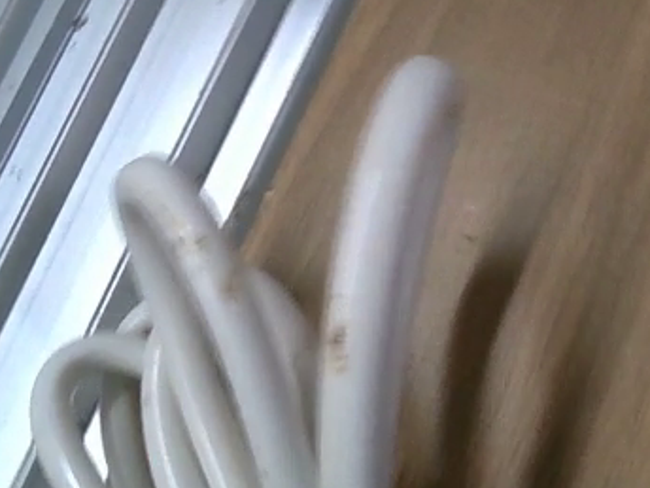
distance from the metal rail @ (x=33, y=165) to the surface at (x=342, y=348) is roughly 4.5 inches
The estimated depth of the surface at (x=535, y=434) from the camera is 4.2 inches.
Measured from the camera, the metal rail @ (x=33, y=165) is 6.4 inches away.
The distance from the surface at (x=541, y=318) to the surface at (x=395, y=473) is 1.3 inches.
